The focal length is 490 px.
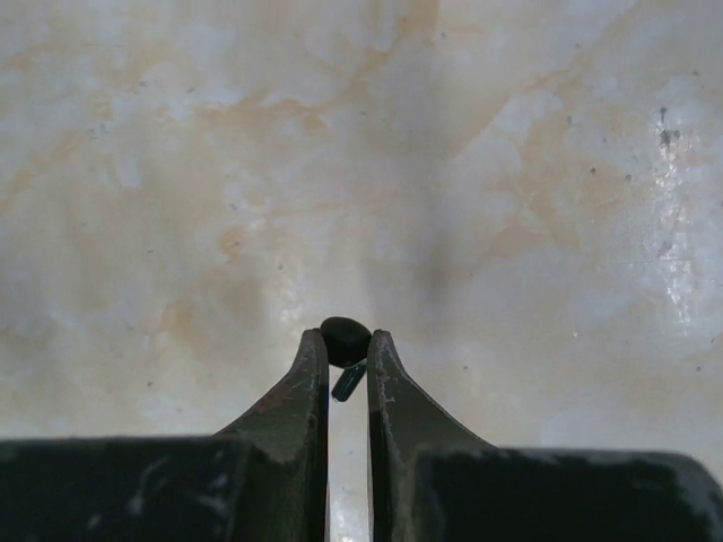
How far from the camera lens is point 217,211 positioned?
7.84 inches

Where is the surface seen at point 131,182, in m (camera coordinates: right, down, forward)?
(-0.098, -0.038, 0.208)

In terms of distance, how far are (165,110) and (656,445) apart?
223mm

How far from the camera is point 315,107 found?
0.177m

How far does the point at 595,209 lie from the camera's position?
0.157 m

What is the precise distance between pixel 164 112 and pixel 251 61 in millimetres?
44

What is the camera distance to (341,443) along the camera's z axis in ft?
0.683

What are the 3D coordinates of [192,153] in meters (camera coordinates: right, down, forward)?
(-0.068, -0.047, 0.196)

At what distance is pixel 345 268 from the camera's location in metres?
0.188

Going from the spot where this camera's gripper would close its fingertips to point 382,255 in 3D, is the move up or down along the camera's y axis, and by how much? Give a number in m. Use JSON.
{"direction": "up", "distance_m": 0.027}

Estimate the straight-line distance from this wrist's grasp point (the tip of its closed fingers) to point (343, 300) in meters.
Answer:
0.044

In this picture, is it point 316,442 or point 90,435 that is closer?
point 316,442

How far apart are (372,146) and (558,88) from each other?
0.208 feet

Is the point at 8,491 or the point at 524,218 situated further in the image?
the point at 524,218

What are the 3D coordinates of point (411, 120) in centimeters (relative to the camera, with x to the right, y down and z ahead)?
(1.7, -5.2, 16.8)

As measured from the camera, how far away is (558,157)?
0.515ft

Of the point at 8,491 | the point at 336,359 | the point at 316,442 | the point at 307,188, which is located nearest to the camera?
the point at 8,491

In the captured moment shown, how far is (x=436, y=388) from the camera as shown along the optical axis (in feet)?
0.621

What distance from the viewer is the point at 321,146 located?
18.0 cm

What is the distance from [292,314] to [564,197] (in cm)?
11.2

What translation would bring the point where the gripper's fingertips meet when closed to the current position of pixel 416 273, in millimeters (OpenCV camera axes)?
(22, -20, 32)

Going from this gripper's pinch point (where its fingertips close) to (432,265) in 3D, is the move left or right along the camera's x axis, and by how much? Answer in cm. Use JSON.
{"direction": "right", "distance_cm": 2.8}

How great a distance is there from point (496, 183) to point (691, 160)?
58mm

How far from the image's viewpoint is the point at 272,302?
0.202 meters

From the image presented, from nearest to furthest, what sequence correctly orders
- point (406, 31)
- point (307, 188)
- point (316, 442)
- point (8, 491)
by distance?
1. point (8, 491)
2. point (316, 442)
3. point (406, 31)
4. point (307, 188)

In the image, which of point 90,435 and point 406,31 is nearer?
point 406,31

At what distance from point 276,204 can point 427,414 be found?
0.411 feet
